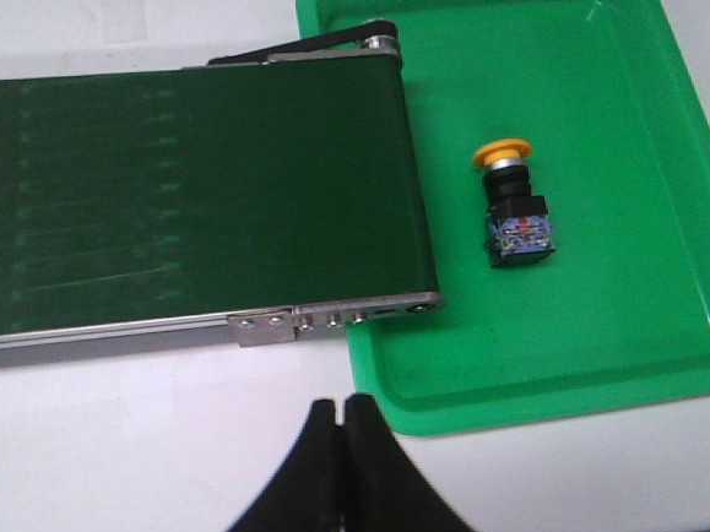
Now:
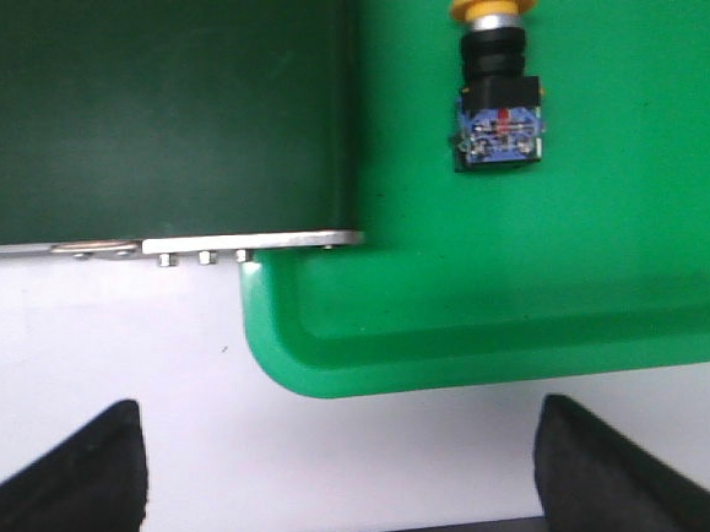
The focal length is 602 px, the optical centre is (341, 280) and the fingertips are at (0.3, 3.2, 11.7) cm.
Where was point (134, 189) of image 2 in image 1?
[285, 272]
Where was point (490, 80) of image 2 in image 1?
[510, 199]
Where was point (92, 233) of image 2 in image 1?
[258, 303]
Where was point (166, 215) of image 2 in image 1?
[308, 288]
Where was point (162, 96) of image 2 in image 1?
[297, 207]
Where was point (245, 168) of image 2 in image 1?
[361, 253]
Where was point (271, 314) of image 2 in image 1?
[374, 375]
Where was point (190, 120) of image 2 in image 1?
[318, 220]
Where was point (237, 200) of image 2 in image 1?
[357, 275]
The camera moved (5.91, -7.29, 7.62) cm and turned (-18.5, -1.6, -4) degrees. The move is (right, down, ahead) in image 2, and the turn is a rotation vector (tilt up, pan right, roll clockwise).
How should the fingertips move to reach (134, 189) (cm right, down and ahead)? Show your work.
Same point in image 1: (285, 272)
Lens distortion: small
Corrected for the turn = (285, 272) rotated by (18.5, 1.6, 4) degrees = (307, 66)
Parallax in x = 307 − 134 = 173 px
Pixels from centre = 307 − 341 = -34 px
Depth = (focal length × move right − pixels from centre × move ahead) ÷ parallax = (602 × 5.91 − (-34) × 7.62) ÷ 173 = (3557.82 − (-259.08)) ÷ 173 = 3816.9 ÷ 173 = 22.1 cm
Right of the camera = (x − centre x) × depth ÷ focal length = (134 − 341) × 22.1 ÷ 602 = -7.6 cm
Down from the camera = (y − centre y) × depth ÷ focal length = (189 − 280) × 22.1 ÷ 602 = -3.3 cm
From the fingertips = (right, down, depth) − fingertips = (-7.6, -3.3, 22.1) − (0.3, 3.2, 11.7) = (-7.9, -6.5, 10.4) cm
Between the fingers? no
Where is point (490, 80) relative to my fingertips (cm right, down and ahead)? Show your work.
Same point in image 1: (510, 199)
Lens distortion: small
Corrected for the turn = (510, 199) rotated by (18.5, 1.6, 4) degrees = (560, -3)
Parallax in y = -3 − 80 = -83 px
Pixels from centre = -3 − 280 = -283 px
Depth = (focal length × move down − pixels from centre × move ahead) ÷ parallax = (602 × (-7.29) − (-283) × 7.62) ÷ (-83) = (-4388.58 − (-2156.46)) ÷ (-83) = -2232.12 ÷ (-83) = 26.9 cm
Right of the camera = (x − centre x) × depth ÷ focal length = (490 − 341) × 26.9 ÷ 602 = 6.7 cm
Down from the camera = (y − centre y) × depth ÷ focal length = (80 − 280) × 26.9 ÷ 602 = -8.9 cm
From the fingertips = (right, down, depth) − fingertips = (6.7, -8.9, 26.9) − (0.3, 3.2, 11.7) = (6.4, -12.1, 15.2) cm
Between the fingers? no
